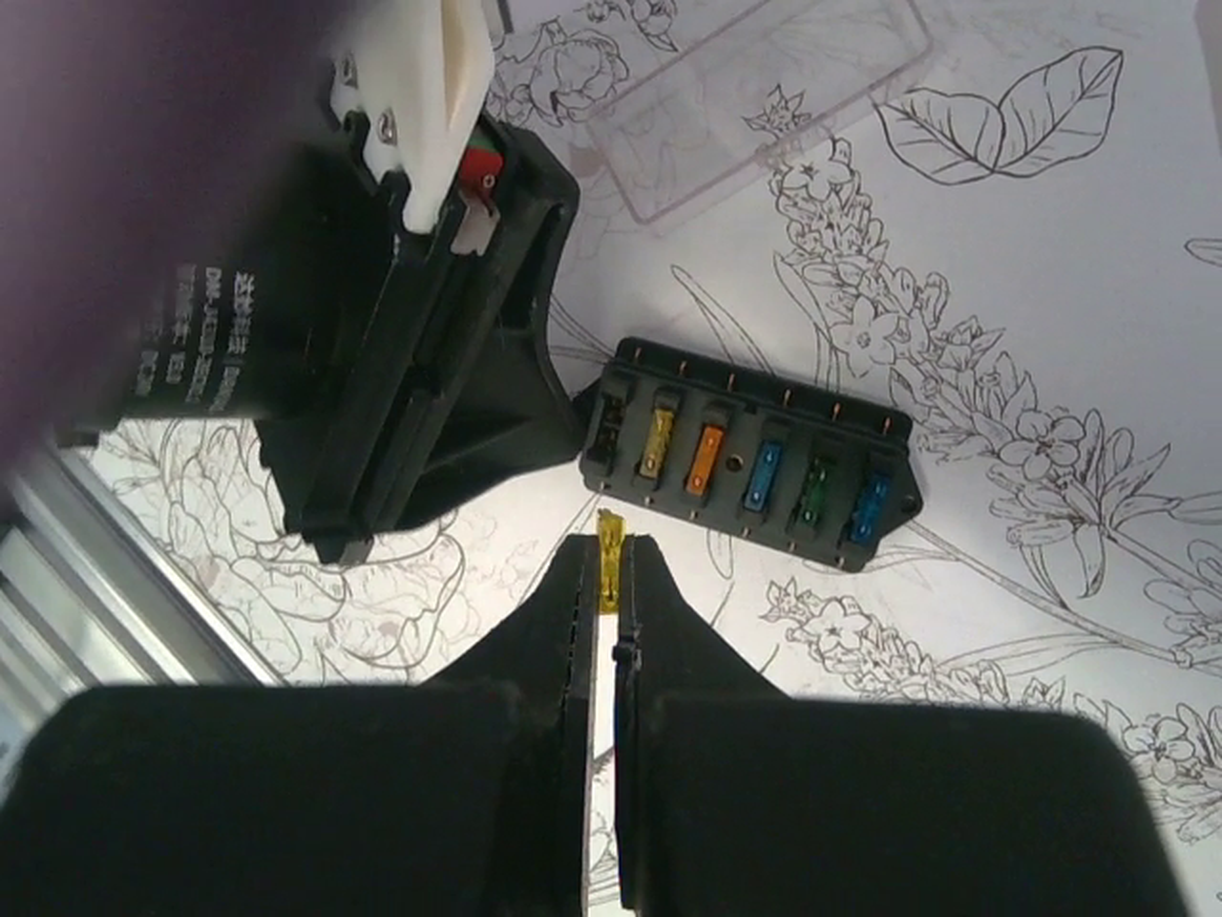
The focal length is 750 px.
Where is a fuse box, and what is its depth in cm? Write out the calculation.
Pixel: (766, 459)
Edge pixels: (593, 412), (921, 503)
Apparent size = sqrt((921 - 593)^2 + (503 - 412)^2) = 340 px
True size ≈ 10.5 cm
Depth = focal length * true size / apparent size = 750 * 10.5 / 340 = 23.2 cm
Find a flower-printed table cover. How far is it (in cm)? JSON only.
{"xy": [990, 262], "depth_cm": 22.1}
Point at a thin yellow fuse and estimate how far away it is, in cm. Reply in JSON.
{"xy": [608, 583], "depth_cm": 11.9}
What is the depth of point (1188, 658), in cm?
22.3
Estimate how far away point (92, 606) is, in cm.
31.8
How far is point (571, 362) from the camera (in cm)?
25.5
